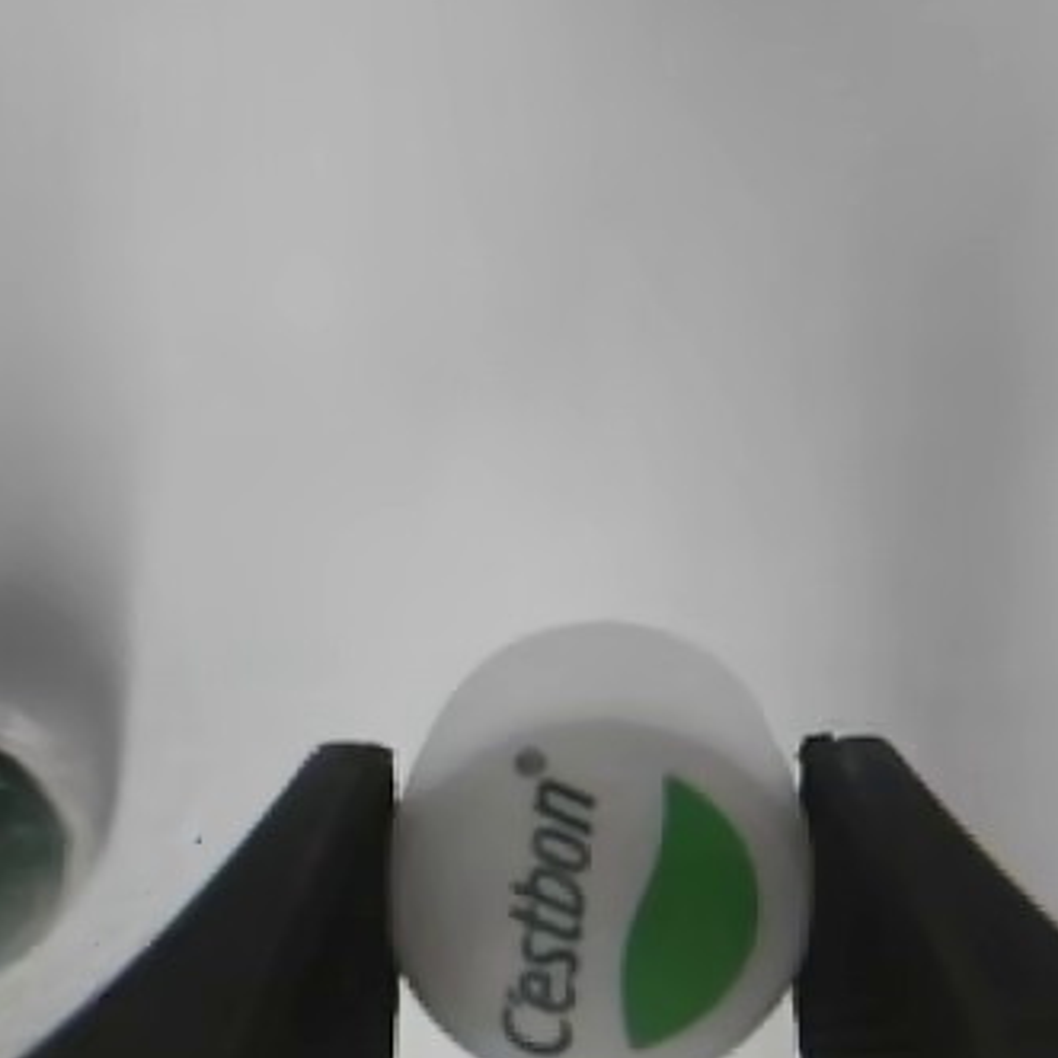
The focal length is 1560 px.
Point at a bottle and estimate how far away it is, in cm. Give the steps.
Pixel: (599, 842)
Edges: (391, 858), (807, 858)
Span in the image = 807 - 391 = 416 px
True span ~ 2.9 cm
Distance = focal length * true span / span in the image = 1560 * 2.9 / 416 = 10.9 cm
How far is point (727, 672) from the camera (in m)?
0.337
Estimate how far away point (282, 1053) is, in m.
0.081
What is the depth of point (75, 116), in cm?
33.0
